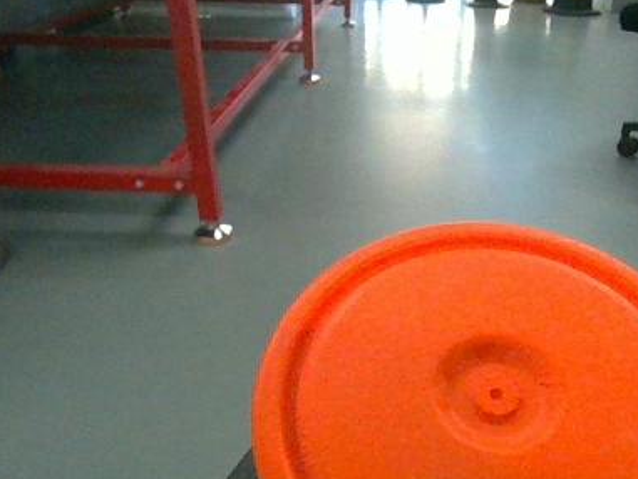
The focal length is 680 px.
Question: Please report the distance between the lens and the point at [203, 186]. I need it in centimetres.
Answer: 142.1 centimetres

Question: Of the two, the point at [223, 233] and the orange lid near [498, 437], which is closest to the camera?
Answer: The orange lid near [498, 437]

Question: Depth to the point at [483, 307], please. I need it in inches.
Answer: 2.6 inches

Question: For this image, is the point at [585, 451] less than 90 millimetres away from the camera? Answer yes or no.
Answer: Yes

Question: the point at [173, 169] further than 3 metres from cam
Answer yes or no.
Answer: No

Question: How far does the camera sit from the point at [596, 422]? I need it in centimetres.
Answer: 6.0 centimetres

